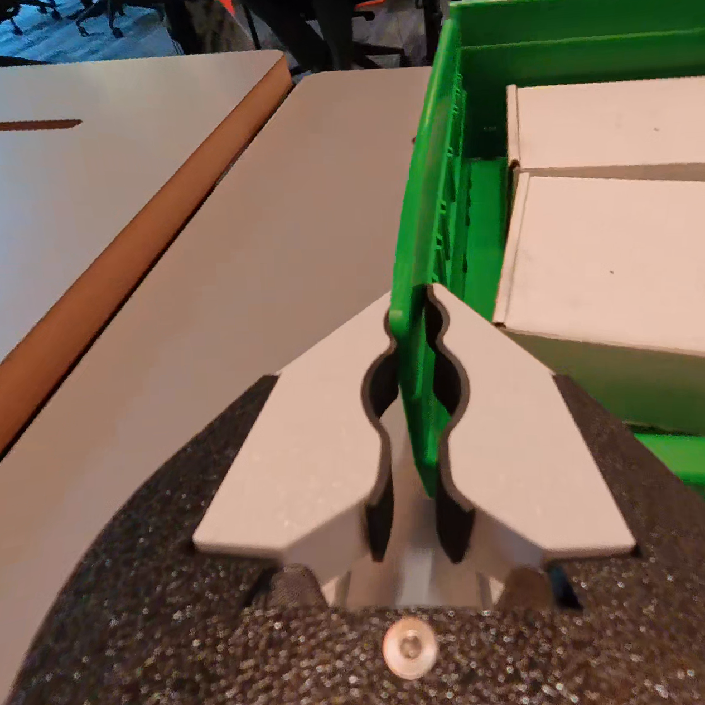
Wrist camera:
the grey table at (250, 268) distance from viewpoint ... 31.0 cm
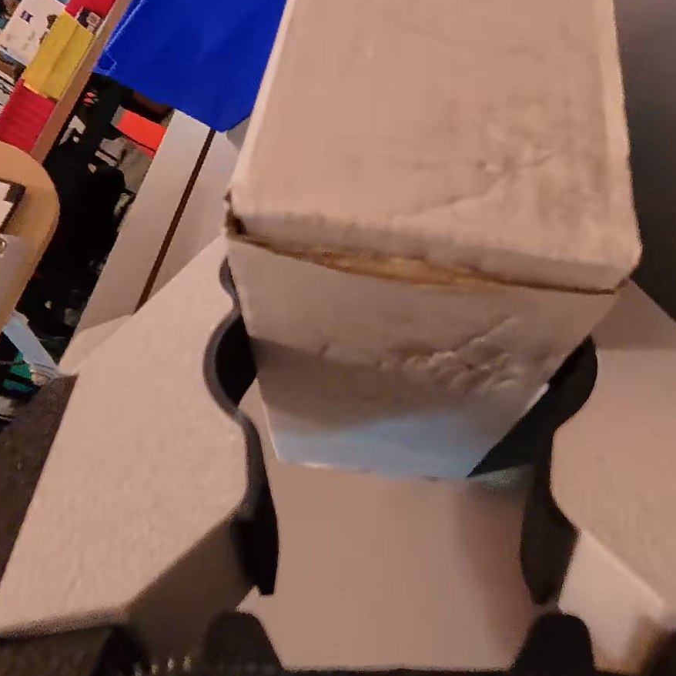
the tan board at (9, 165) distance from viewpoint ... 41.6 cm
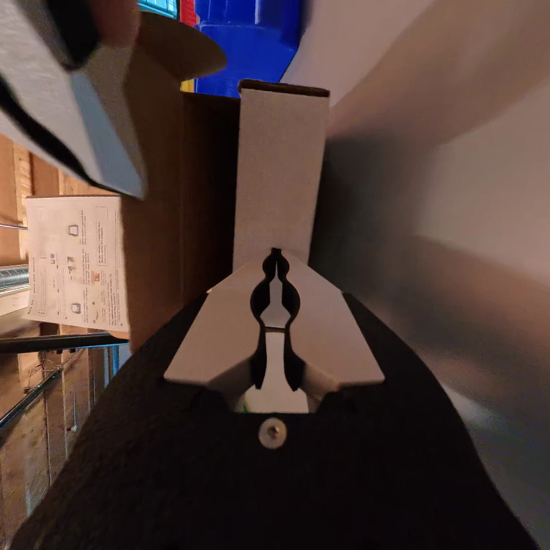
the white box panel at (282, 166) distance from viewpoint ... 12.4 cm
